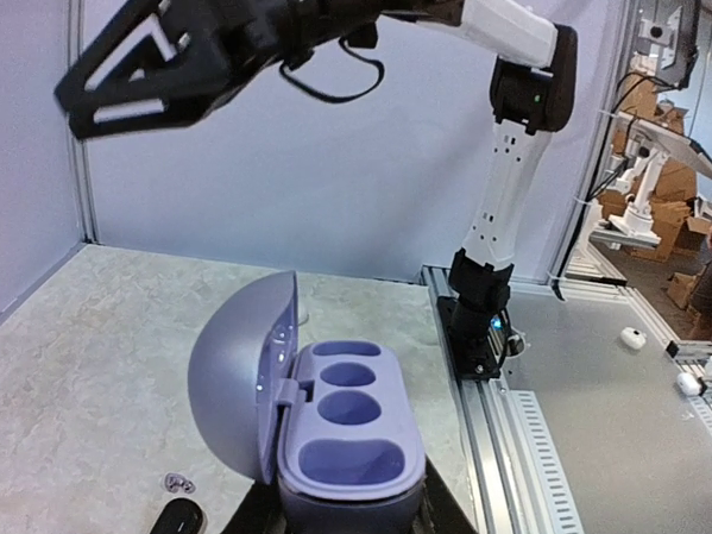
Operator: How far is it from pixel (667, 243) over to pixel (520, 407)? In mm, please. Roughly is fine. Number only.
Robot: 3905
Operator: Please compare pixel (667, 243) and pixel (520, 407) and say which is nearer to the camera.
Robot: pixel (520, 407)
Operator: i need the depth for pixel (438, 482)
In mm, please. Roughly is fine. Number only.
Robot: 76
Operator: Estimate the camera's range to pixel (417, 177). In mm, please. Roughly is fine. Number only.
Robot: 724
